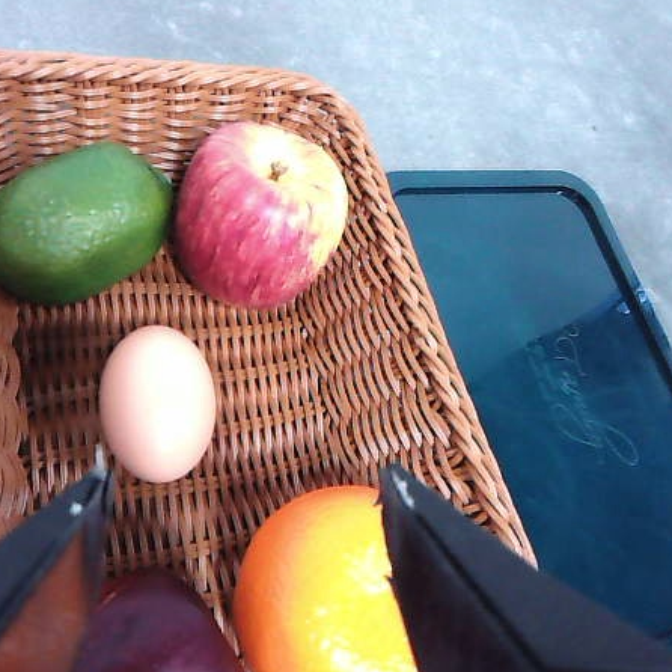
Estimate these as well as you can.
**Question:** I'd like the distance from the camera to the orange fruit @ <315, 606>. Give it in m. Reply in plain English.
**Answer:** The picture puts the orange fruit @ <315, 606> at a depth of 0.211m.

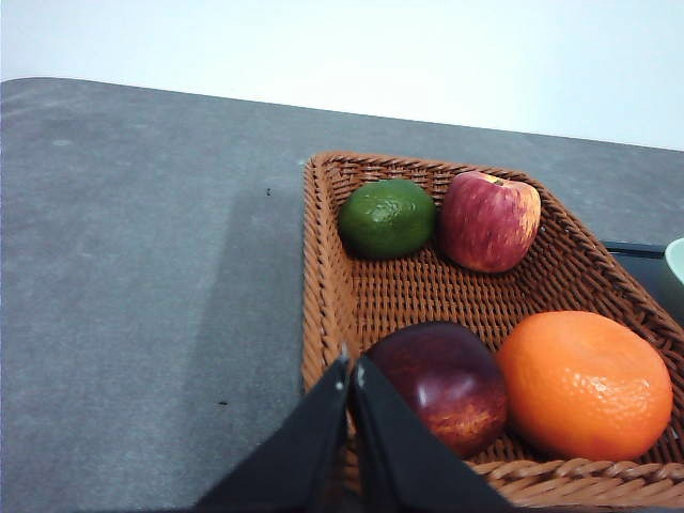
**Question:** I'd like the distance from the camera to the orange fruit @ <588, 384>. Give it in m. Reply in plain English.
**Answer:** The picture puts the orange fruit @ <588, 384> at a depth of 0.208m.

